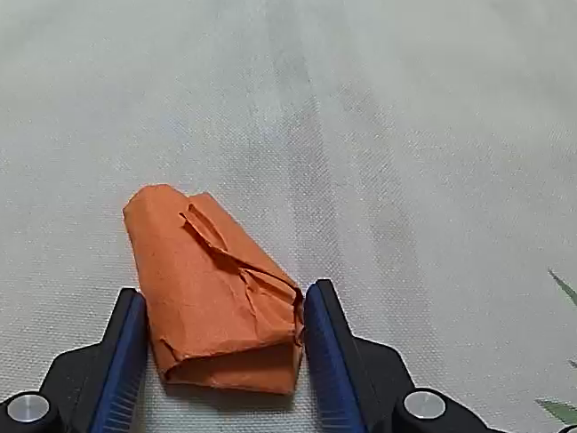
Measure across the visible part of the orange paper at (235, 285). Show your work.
Physical size ≈ 3.1 cm
Opposite edges: (148, 305), (286, 275)
Size in the image = √((286 - 148)² + (305 - 275)²) = 141 px
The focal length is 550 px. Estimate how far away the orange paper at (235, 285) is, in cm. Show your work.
Depth = focal length × physical size / size in the image = 550 × 3.1 / 141 = 12.1 cm
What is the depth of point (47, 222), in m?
0.141
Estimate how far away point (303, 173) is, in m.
0.156
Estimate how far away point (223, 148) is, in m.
0.160
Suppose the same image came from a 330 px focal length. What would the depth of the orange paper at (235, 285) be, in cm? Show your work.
Depth = focal length × physical size / size in the image = 330 × 3.1 / 141 = 7.3 cm
